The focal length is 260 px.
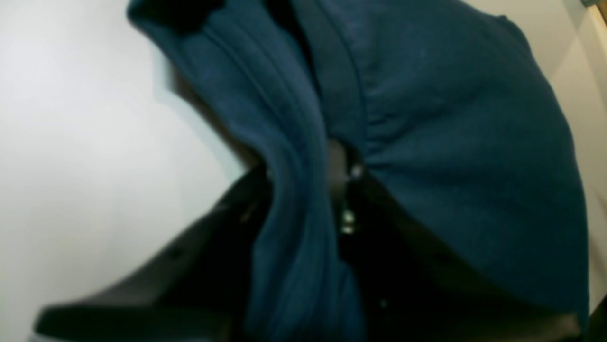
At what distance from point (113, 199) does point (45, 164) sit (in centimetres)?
2.4

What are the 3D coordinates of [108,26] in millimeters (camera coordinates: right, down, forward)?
(-79, -58, 100)

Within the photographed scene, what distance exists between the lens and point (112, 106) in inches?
3.80

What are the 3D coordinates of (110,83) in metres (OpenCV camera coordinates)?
(-0.076, -0.034, 0.097)

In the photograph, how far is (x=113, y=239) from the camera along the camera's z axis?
0.292 feet

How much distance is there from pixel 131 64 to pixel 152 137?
0.100 ft

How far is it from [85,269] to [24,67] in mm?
74

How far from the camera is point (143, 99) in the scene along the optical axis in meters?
0.10

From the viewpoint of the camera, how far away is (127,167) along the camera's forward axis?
95 mm

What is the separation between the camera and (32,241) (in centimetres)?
8.1

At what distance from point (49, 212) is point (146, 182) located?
0.097ft

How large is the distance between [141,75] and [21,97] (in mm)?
38

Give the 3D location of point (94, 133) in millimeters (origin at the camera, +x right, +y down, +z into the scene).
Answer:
(-78, -15, 93)

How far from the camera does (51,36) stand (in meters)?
0.09

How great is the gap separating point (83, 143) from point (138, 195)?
2.6 centimetres

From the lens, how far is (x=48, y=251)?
8.2 cm

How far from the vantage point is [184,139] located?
0.340 feet

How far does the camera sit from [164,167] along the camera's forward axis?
0.325ft
